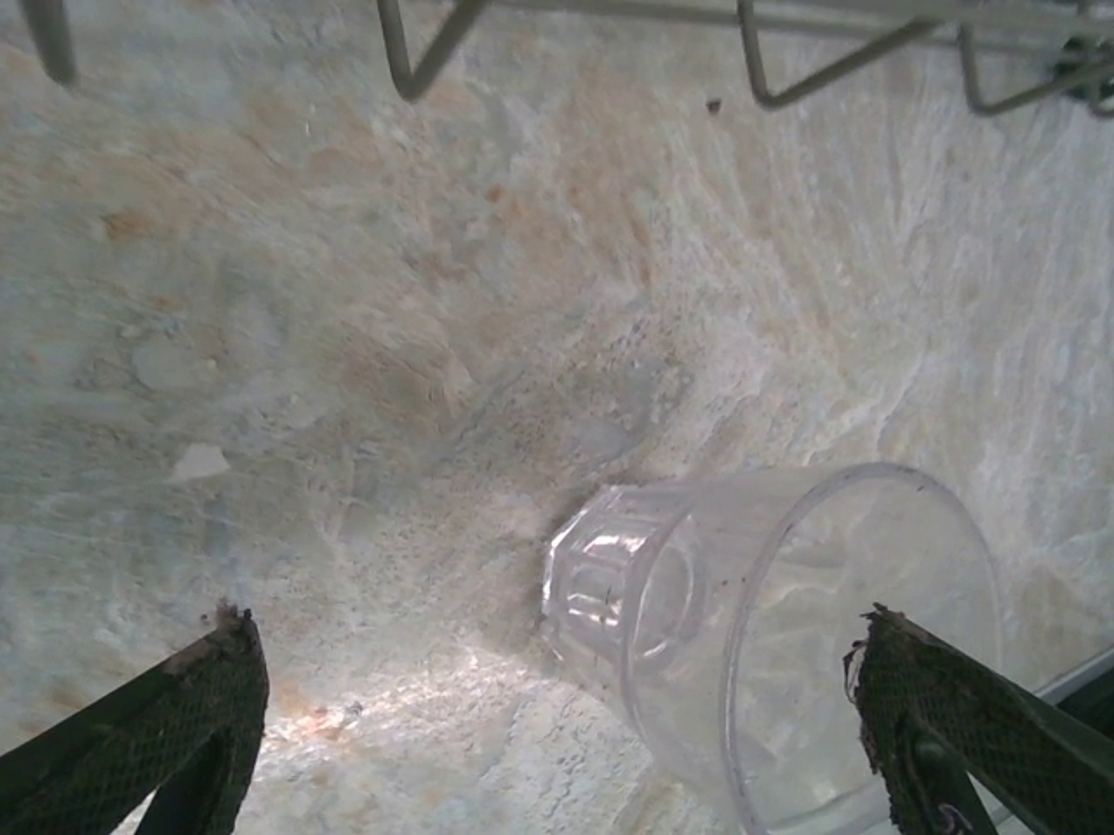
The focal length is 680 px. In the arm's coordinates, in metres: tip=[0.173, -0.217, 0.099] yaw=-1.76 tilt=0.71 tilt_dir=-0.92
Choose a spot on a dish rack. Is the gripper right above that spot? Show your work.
Dish rack: at (1066, 35)
Spot straight below the gripper: (385, 557)
Gap right in the picture ≈ 0.332 m
Gap up in the picture ≈ 0.224 m
Picture right, in the arm's axes = (cos(yaw), sin(yaw)) = (cos(-1.76), sin(-1.76)) = (-0.188, -0.982)
Picture up, in the arm's axes = (-sin(yaw), cos(yaw)) = (0.982, -0.188)
Move = gap right · picture right + gap up · picture up = 0.332 · (-0.188, -0.982) + 0.224 · (0.982, -0.188) = (0.158, -0.368) m
Goal = tip + move = (0.173, -0.217) + (0.158, -0.368) = (0.331, -0.585) m
Length of the move = √(0.158² + (-0.368)²) = 0.400 m
Lined up (within 0.02 m)? 0.400 ≥ 0.02, so no
